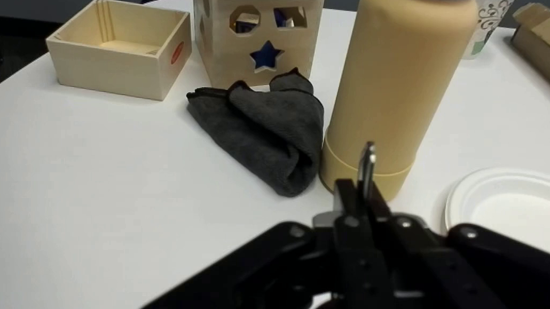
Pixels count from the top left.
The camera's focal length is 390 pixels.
pixel 204,192 distance from lens (cm): 39.1
the silver spatula located at 367,160 distance from lens (cm): 15.7
pixel 332,161 distance from lens (cm): 38.7
pixel 104,80 distance from lens (cm): 48.1
